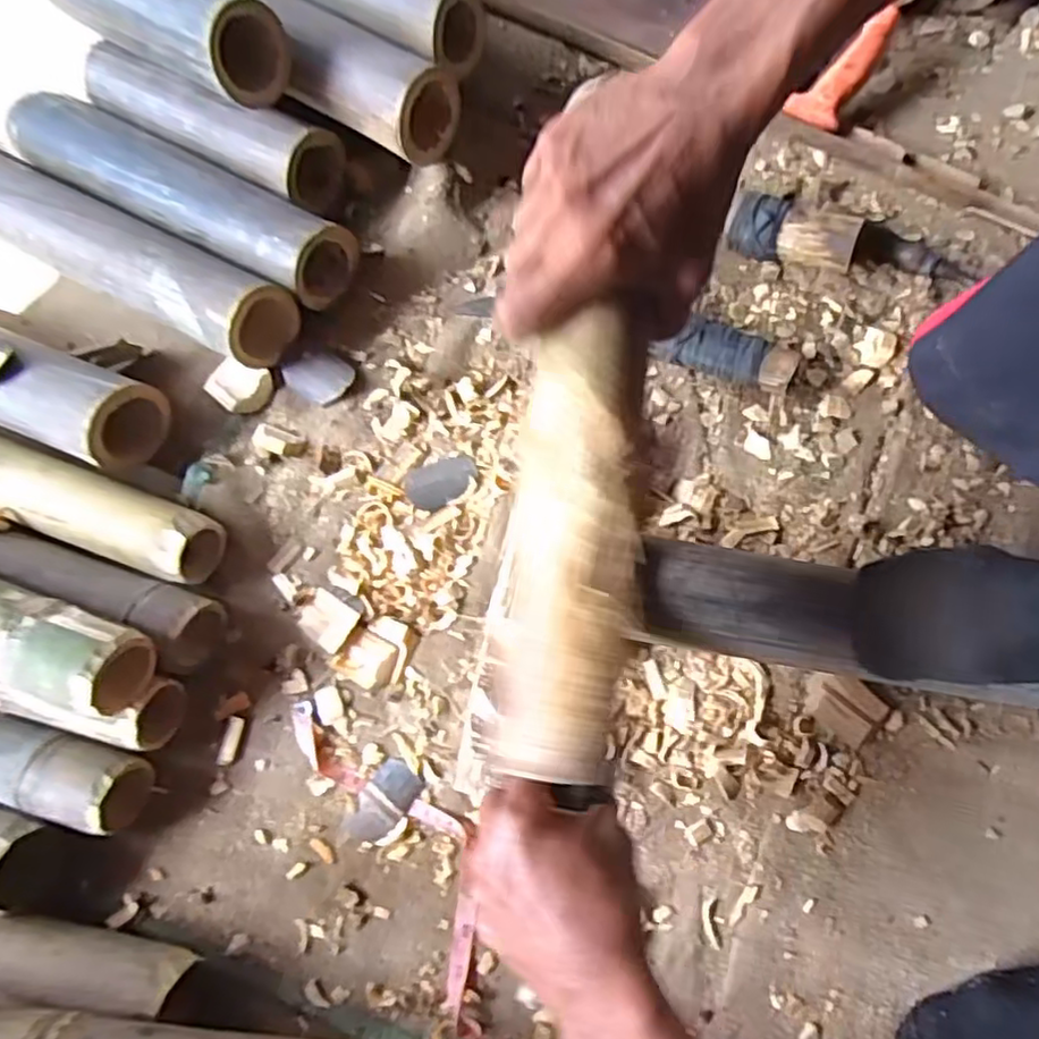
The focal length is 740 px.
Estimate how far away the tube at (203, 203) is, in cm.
64.3
